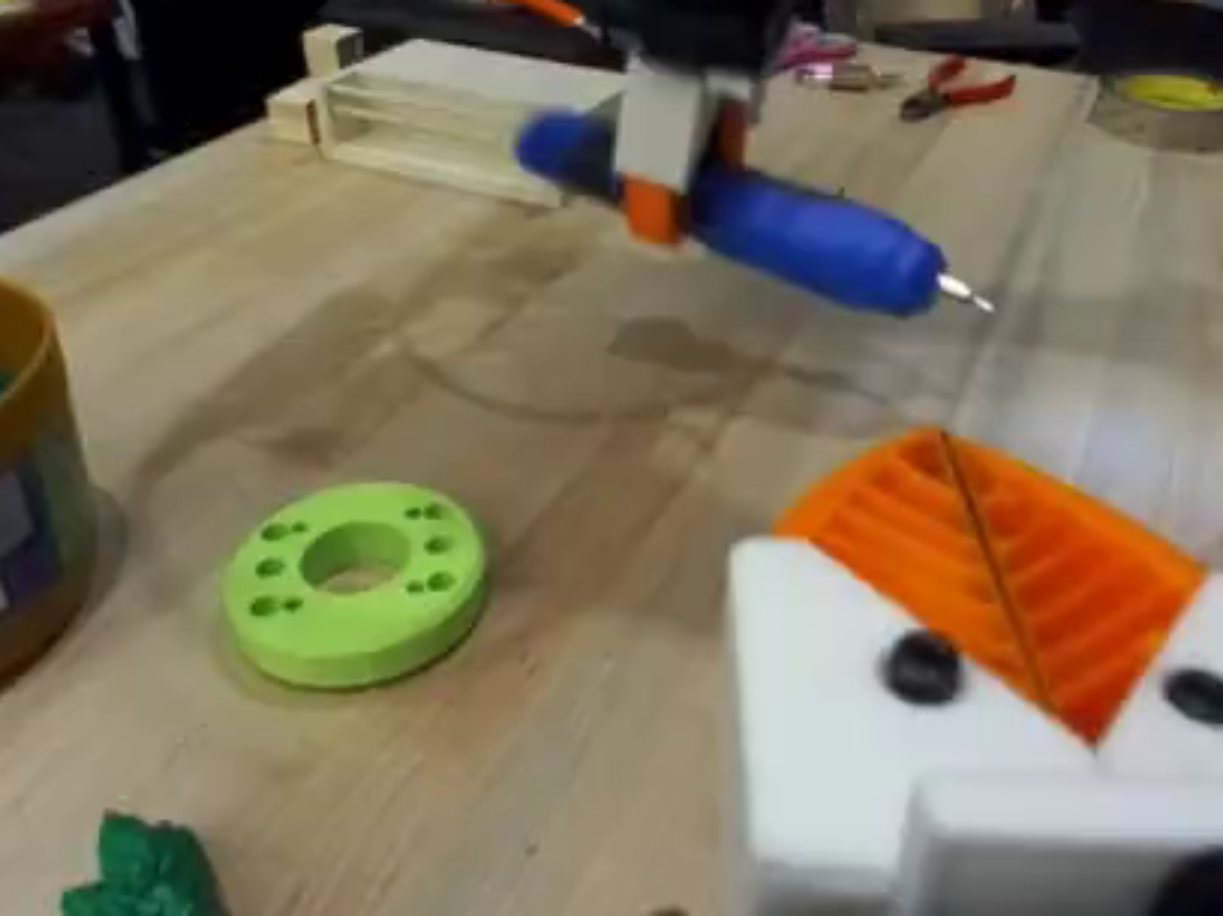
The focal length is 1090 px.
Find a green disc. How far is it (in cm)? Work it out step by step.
Pixel: (359, 572)
Edges: (223, 585), (485, 585)
Apparent size = 485 - 223 = 262 px
Real size ~ 8.8 cm
Depth = focal length * real size / apparent size = 1090 * 8.8 / 262 = 36.6 cm
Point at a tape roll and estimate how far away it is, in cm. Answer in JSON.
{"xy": [1173, 109], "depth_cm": 77.6}
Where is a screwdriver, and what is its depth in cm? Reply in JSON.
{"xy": [812, 238], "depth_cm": 40.1}
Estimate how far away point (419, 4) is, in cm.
83.4
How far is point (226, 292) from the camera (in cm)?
58.2
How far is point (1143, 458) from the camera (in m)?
0.476
